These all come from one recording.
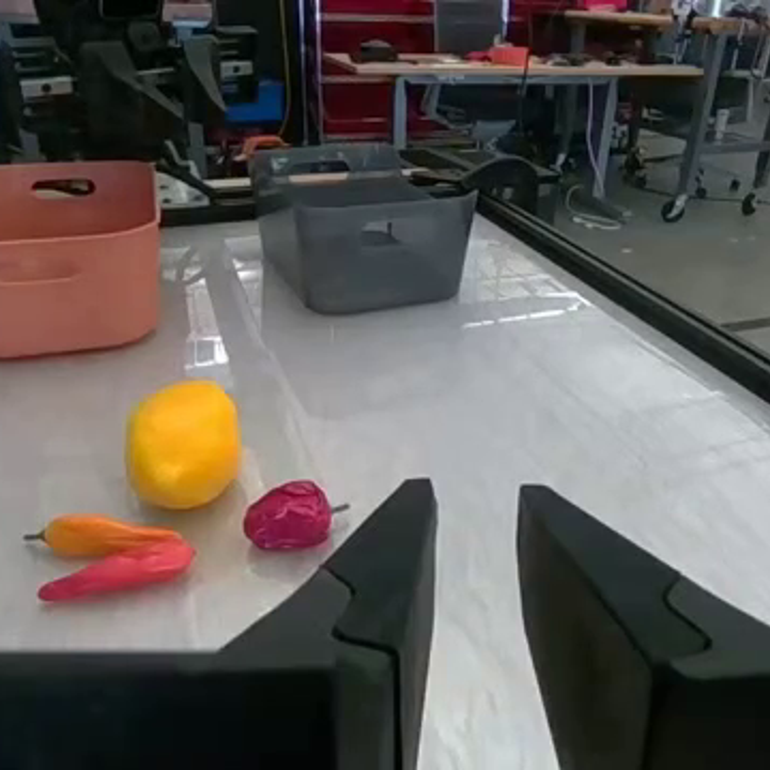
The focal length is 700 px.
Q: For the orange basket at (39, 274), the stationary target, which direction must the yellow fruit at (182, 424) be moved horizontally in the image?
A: left
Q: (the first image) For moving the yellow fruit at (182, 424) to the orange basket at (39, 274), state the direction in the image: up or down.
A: up
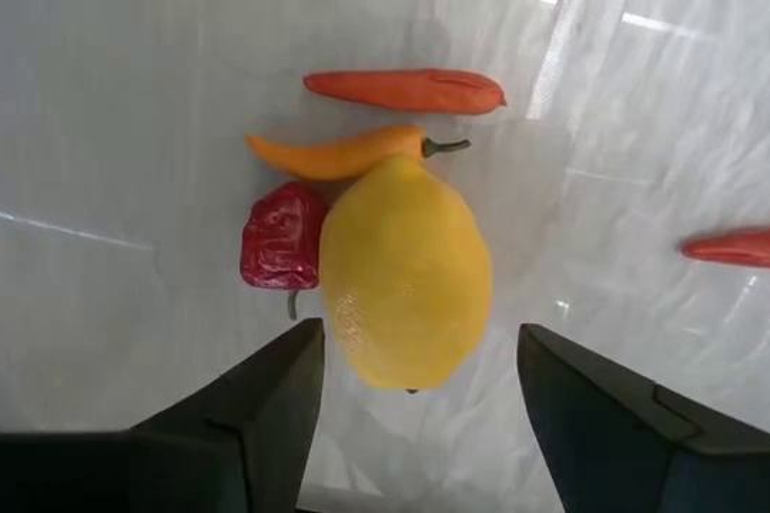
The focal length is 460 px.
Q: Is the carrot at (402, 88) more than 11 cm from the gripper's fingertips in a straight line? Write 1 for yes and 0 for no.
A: 0
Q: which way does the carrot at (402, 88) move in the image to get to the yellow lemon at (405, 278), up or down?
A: down
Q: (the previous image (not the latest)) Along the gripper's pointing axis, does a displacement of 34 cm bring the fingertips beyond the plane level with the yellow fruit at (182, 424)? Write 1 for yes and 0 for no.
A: 1
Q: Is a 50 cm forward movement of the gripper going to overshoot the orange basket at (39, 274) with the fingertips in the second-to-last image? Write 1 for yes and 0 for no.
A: 1
